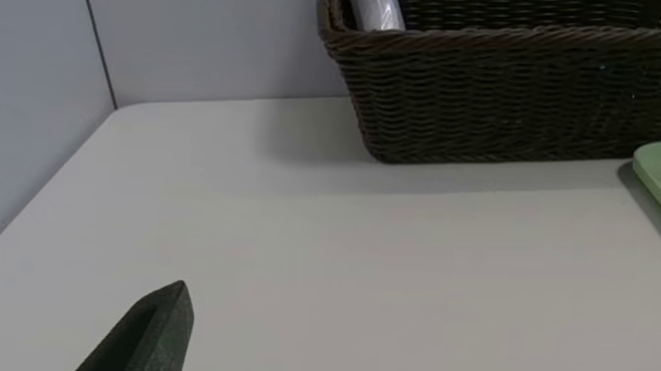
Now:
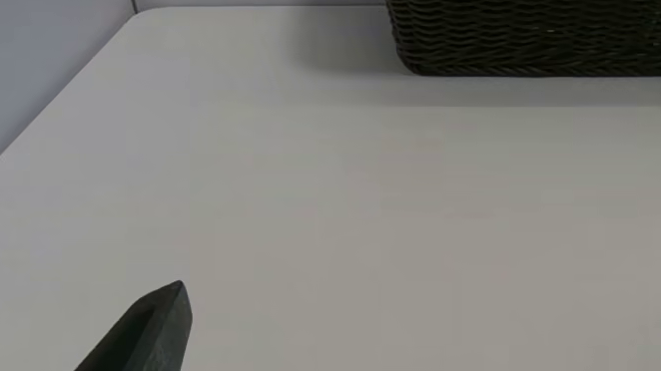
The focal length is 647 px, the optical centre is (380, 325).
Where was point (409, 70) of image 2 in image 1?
[375, 159]
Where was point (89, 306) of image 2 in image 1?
out of view
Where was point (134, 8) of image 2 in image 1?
[114, 104]
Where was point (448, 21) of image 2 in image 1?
[409, 115]
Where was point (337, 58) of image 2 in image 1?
[308, 148]
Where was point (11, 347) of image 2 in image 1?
out of view
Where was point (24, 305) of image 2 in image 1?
out of view
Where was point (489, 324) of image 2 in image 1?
out of view
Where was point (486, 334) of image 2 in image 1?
out of view
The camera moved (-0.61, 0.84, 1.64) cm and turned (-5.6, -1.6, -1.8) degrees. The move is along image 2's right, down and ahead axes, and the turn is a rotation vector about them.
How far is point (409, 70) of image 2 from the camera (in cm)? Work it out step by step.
Same point in image 1: (375, 159)
Lens distortion: small
Without the rotation = (375, 159) rotated by (5.6, 1.6, 1.8) degrees = (400, 90)
Parallax in y = 90 − 70 = 20 px
Pixels from centre = 90 − 325 = -235 px
Depth = (focal length × move down − pixels from centre × move ahead) / parallax = (647 × 0.84 − (-235) × 1.64) / 20 = (543.48 − (-385.4)) / 20 = 928.88 / 20 = 46.4 cm
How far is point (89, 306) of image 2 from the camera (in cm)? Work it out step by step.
Same point in image 1: out of view, so can't triangulate
Depth ≈ 27.7 cm
